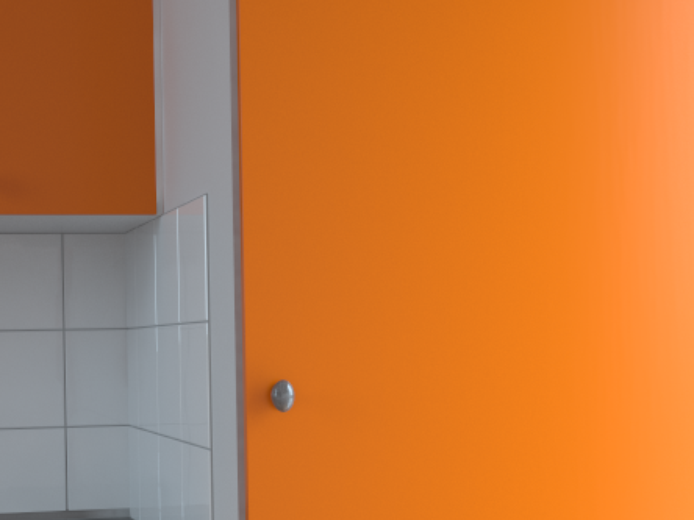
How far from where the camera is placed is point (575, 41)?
6.21ft

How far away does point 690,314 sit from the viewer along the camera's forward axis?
1.91 m

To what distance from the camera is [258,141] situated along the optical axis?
1782mm

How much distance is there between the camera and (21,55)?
2251 mm

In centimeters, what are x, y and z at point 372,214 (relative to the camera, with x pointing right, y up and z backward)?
(3, 6, -181)

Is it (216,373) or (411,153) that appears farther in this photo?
(216,373)

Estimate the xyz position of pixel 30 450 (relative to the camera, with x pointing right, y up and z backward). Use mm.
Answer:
(-597, -361, -2563)

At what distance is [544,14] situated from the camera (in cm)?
189

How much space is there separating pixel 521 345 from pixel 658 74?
41cm

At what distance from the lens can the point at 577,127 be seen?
1887mm

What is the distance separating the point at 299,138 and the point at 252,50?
126mm

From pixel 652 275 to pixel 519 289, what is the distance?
0.18 m

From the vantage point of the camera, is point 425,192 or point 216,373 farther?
point 216,373

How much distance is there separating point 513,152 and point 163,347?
0.74 metres

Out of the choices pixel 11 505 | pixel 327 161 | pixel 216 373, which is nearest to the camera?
pixel 327 161

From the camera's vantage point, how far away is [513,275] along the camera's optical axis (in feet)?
6.08

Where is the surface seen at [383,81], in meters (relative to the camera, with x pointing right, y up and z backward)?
(0.04, 0.23, -1.83)

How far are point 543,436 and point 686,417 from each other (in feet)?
0.65

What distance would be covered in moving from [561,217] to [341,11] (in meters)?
0.39

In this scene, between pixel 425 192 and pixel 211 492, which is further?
pixel 211 492

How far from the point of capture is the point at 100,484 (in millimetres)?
2603

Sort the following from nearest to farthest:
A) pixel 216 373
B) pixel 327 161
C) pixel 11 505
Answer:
pixel 327 161
pixel 216 373
pixel 11 505

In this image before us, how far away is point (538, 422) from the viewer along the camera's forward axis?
1.85 m
